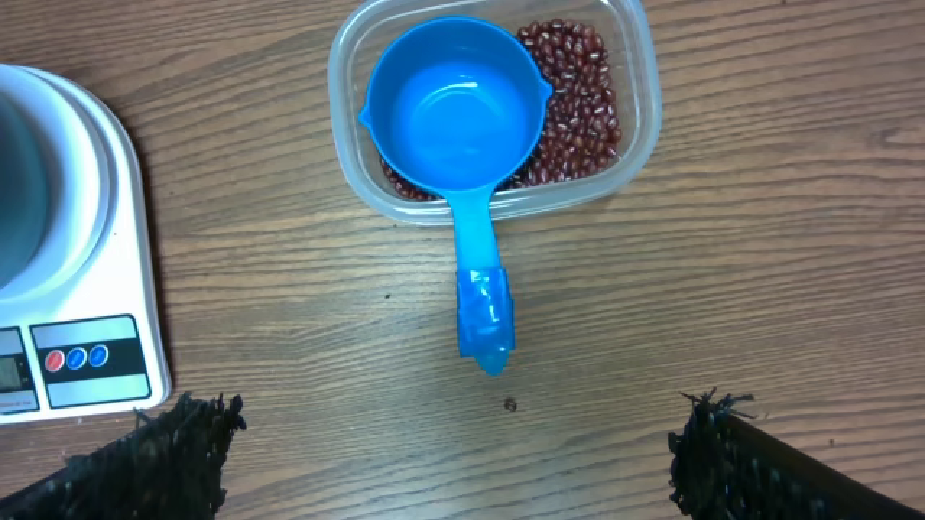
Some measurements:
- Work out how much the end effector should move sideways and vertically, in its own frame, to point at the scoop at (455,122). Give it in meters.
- Left 0.003 m, up 0.030 m
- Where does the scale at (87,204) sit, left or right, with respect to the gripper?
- Left
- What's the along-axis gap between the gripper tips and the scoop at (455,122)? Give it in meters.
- 0.204 m
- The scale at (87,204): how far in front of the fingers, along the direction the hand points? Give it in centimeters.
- 18.6 cm
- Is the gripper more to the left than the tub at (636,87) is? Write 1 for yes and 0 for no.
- 1
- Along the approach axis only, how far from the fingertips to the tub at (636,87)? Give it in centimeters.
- 17.7 cm
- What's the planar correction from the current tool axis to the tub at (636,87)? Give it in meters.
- Right 0.088 m, up 0.052 m
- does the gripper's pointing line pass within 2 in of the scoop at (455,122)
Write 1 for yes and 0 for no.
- 1
